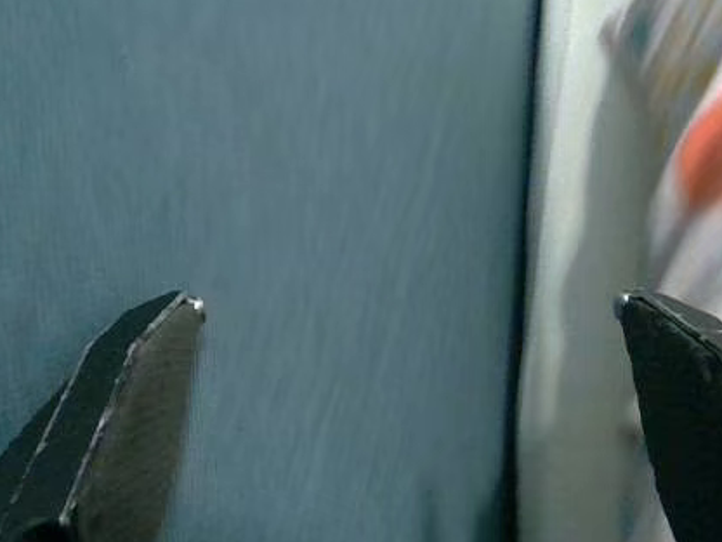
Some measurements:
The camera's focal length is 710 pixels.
Operator: If I'm looking through this camera, how far away is the point at (x=382, y=381)? Reply in plain English.
Robot: The depth of the point at (x=382, y=381) is 0.190 m.
Operator: Please tell me the depth of the point at (x=556, y=214) as seen from the camera. Reply in plain English.
Robot: Looking through the camera, the point at (x=556, y=214) is about 0.378 m away.
Operator: i need the depth for the point at (x=190, y=231)
Reply in plain English.
Robot: The distance from the camera to the point at (x=190, y=231) is 0.132 m.
Operator: What distance is the point at (x=273, y=296) from the camera at? Reply in plain English.
Robot: The camera sees the point at (x=273, y=296) at a depth of 0.154 m.
